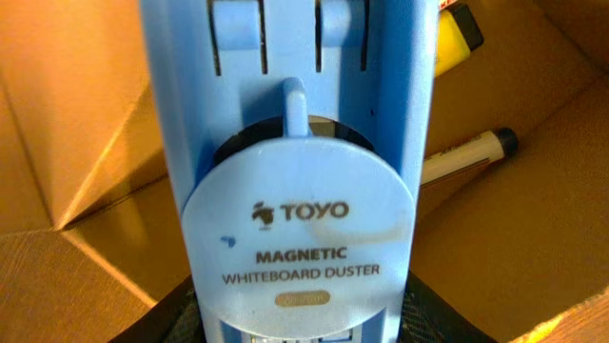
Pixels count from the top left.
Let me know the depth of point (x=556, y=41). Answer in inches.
6.0 inches.

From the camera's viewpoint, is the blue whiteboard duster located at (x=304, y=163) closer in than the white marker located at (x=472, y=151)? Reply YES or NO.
YES.

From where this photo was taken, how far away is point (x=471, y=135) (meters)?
0.171 meters.

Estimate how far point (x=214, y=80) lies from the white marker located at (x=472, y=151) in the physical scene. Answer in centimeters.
14.9 centimeters.

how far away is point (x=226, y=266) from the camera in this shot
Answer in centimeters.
6.6 centimeters.

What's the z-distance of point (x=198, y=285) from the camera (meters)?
0.068 meters.

